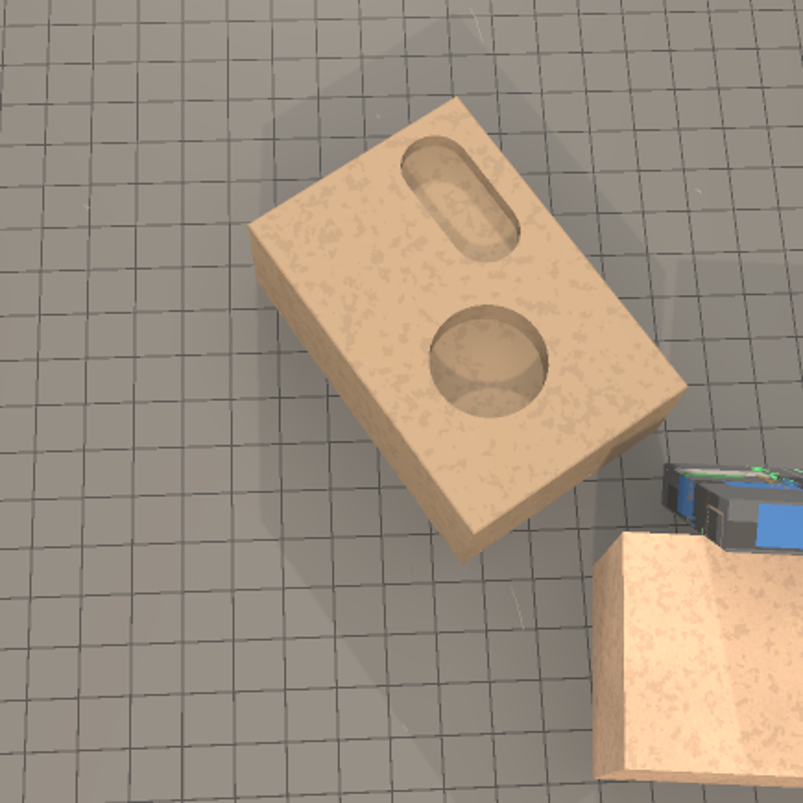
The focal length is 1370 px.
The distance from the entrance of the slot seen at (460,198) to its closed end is 0.6 cm.
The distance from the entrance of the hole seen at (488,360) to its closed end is 1.0 cm.
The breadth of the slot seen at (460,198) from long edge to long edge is 1.9 cm.
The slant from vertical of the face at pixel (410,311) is 90°.
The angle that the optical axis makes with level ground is 72°.
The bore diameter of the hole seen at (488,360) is 3.2 cm.
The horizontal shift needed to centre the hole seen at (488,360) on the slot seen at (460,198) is 4.8 cm.
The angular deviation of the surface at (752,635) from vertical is 90°.
